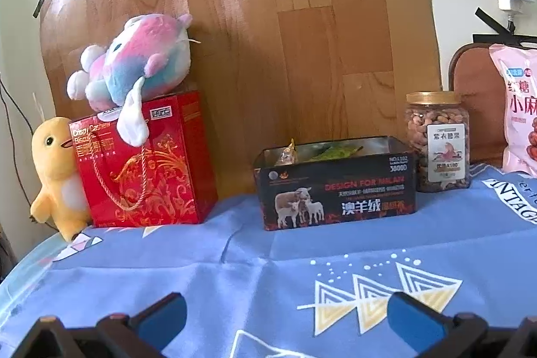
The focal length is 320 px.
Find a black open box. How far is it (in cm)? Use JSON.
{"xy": [337, 190], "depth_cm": 38.2}
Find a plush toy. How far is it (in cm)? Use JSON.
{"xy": [133, 59], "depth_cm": 34.5}
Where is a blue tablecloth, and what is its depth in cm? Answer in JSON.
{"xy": [498, 261], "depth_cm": 26.4}
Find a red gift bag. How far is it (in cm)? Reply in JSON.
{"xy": [142, 166], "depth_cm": 42.7}
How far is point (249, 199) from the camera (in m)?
0.514
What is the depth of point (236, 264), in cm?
33.5
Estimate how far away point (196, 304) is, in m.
0.286
